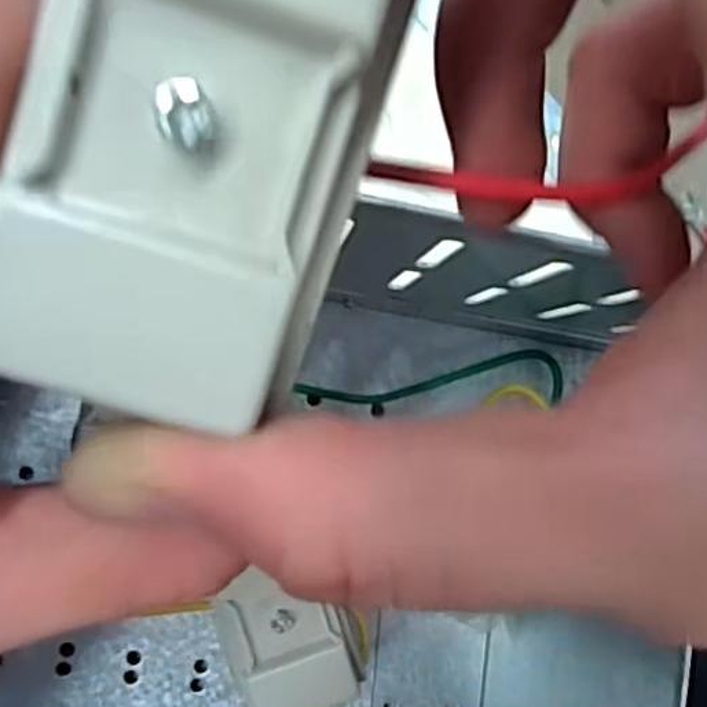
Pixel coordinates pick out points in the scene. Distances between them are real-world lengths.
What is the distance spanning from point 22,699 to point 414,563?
11.18 inches

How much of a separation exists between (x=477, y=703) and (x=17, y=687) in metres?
0.176

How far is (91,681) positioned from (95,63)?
0.283 m

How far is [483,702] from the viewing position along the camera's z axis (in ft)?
1.074

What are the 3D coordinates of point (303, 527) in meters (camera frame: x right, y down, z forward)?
(-0.005, 0.017, 0.082)

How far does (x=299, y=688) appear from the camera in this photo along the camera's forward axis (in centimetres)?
24.5

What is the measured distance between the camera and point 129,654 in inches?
12.48

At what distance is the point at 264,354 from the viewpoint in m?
0.086

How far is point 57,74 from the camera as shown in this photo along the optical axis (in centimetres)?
8.4

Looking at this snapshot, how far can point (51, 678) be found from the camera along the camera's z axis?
311mm

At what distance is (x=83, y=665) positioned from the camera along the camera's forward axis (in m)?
0.313

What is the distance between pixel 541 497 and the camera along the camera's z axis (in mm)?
82

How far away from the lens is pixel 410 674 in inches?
12.85

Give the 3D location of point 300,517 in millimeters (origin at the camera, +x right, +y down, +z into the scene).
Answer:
(-5, 16, 82)

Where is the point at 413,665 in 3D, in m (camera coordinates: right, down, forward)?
(0.024, 0.123, 0.326)
